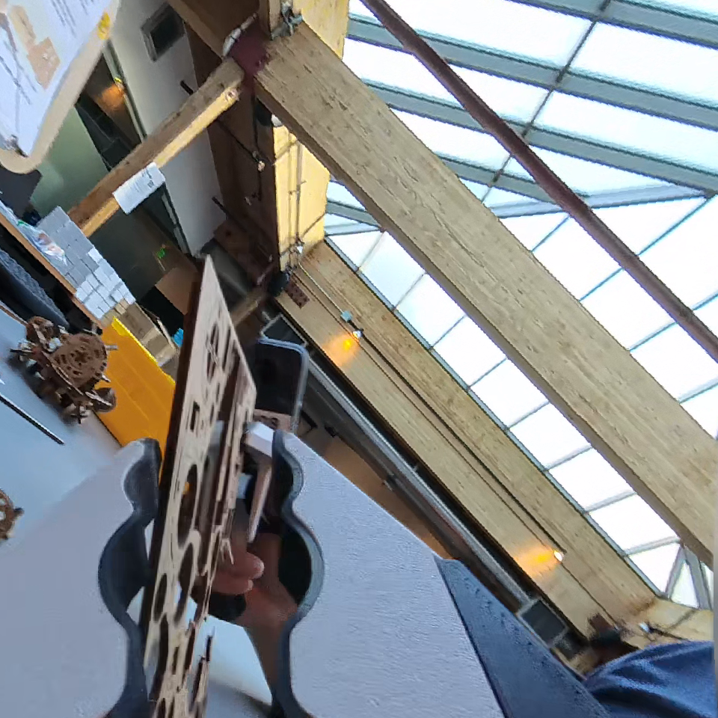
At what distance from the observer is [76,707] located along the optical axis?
0.191 ft

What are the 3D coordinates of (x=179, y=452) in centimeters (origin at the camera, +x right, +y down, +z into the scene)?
(-4.3, 2.3, 13.6)

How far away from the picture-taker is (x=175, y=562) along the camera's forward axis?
13.9 cm

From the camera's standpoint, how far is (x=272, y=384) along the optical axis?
428mm

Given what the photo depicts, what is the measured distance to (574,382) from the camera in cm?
495.2

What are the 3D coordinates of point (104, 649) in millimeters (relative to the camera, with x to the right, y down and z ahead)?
(-33, 38, 67)

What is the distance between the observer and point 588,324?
16.647ft

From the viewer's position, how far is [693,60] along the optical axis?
241.26 inches

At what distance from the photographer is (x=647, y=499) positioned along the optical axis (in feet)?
16.123

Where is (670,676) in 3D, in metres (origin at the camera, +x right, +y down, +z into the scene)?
(0.192, 0.207, 0.402)

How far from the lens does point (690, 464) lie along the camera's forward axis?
4871 mm

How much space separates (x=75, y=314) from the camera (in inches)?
137.22
